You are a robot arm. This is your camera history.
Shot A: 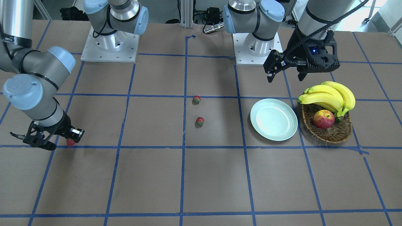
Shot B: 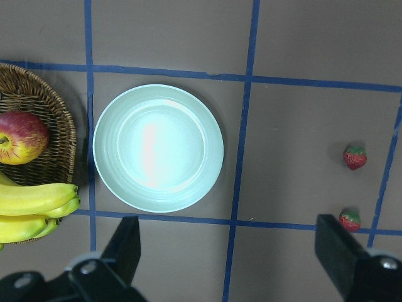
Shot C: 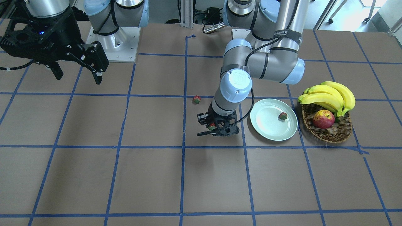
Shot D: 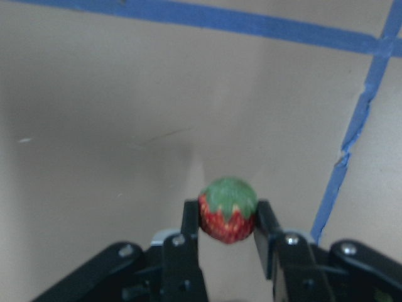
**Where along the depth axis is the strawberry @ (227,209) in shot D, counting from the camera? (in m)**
Looks like 0.139 metres.

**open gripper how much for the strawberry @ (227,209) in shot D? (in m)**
0.027 metres wide.

